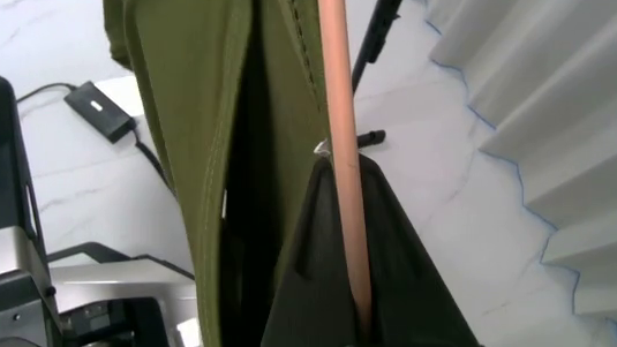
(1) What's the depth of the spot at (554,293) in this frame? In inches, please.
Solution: 44.5 in.
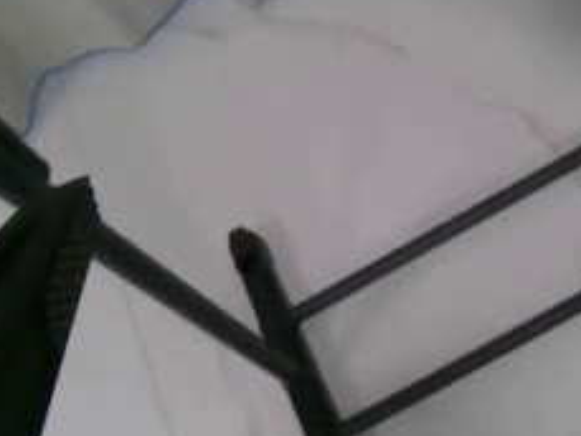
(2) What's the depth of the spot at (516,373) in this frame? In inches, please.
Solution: 31.4 in.
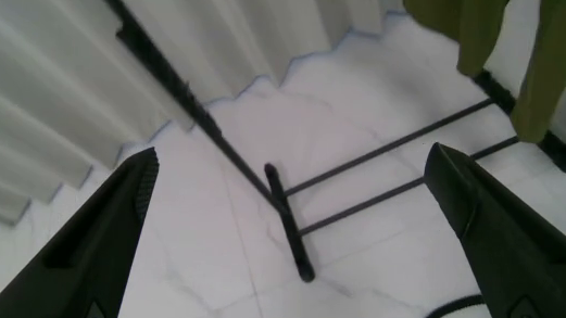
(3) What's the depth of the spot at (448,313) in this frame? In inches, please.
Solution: 32.8 in.
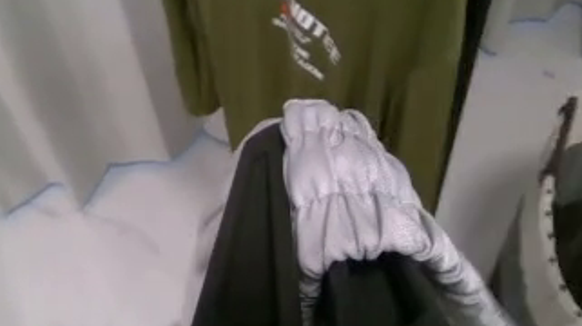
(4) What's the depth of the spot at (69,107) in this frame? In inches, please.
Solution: 49.1 in.
